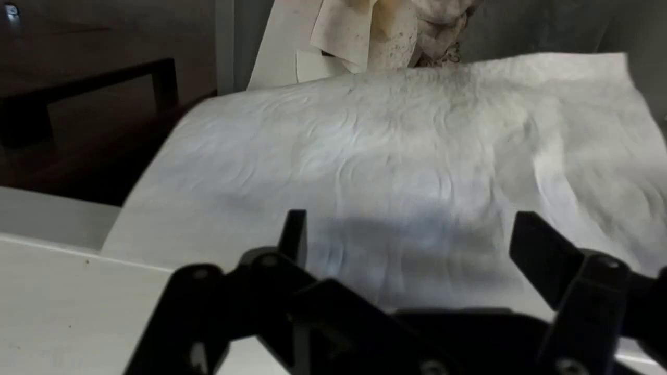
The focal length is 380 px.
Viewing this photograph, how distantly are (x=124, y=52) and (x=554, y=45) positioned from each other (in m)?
0.633

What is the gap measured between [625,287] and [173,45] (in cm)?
82.8

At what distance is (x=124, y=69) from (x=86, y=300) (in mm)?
274

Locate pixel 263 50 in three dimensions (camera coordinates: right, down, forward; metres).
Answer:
(-0.091, -0.172, 0.475)

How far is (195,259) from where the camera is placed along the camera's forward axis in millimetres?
173

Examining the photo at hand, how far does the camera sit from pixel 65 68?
50.9cm

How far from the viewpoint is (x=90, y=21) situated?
97.4 cm

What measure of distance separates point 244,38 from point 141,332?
35.0 cm

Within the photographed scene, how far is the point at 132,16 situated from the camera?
95.3 cm

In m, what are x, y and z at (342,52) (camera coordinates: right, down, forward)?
(0.009, -0.213, 0.596)

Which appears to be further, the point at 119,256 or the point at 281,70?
the point at 281,70

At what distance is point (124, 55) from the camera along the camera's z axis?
0.611 metres

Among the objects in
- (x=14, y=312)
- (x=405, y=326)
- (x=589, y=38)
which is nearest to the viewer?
(x=405, y=326)

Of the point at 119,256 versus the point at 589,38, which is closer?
the point at 119,256

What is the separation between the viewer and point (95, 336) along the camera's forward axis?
0.652 feet

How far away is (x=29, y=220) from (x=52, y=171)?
0.084 metres

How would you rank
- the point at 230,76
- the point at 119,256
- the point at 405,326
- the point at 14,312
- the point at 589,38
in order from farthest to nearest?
the point at 230,76
the point at 589,38
the point at 14,312
the point at 119,256
the point at 405,326

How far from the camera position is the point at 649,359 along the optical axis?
5.92 inches

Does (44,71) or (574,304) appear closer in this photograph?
(574,304)

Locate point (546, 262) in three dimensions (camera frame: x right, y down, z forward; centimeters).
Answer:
(7.3, 2.6, 13.4)

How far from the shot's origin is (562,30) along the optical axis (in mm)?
381

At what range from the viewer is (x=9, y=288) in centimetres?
19.2

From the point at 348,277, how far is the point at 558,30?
36.3 cm
